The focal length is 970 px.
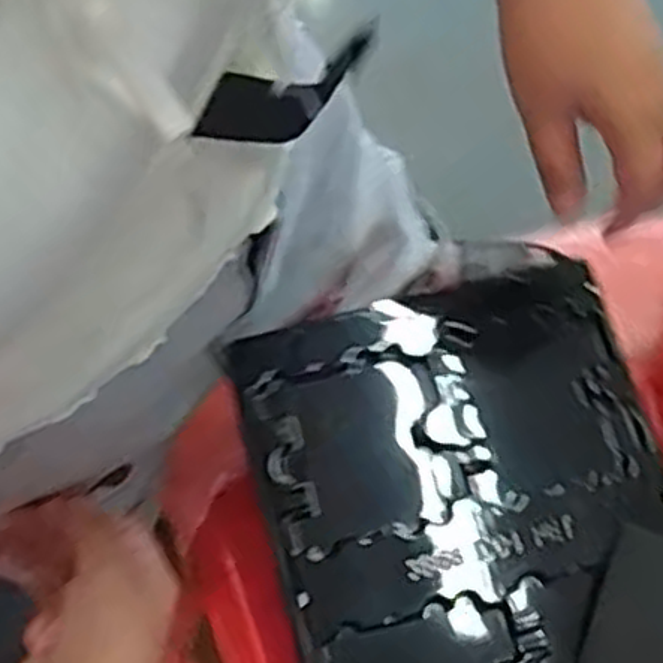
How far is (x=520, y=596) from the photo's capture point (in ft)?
1.681

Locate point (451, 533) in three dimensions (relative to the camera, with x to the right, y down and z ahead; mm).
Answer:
(65, 110, 522)

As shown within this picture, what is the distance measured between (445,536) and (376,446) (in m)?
0.062

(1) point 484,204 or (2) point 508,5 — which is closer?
(2) point 508,5

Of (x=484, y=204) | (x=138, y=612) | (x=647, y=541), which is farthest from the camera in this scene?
(x=484, y=204)

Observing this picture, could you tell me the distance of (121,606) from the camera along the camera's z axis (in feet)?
1.360

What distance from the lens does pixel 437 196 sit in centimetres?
113.7

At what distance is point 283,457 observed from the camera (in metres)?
0.526

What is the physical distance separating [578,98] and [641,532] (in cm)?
23.3

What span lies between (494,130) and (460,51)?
3.75 inches

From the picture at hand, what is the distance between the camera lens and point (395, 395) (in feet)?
1.796

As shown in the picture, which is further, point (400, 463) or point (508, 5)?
point (400, 463)

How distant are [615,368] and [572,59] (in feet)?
0.651

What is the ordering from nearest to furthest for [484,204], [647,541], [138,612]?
1. [138,612]
2. [647,541]
3. [484,204]

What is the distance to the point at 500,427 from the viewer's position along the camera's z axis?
21.36 inches

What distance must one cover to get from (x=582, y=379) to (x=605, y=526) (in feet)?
0.275

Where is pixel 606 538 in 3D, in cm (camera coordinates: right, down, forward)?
(14.7, 11.1, 51.7)

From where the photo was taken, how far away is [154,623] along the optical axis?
1.366 feet

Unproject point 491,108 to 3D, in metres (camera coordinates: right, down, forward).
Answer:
(0.179, -0.248, 1.108)

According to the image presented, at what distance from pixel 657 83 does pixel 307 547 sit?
286 mm

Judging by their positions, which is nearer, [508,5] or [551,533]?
[508,5]

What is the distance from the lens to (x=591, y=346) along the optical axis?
554 mm

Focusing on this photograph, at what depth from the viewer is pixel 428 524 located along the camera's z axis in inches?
20.64
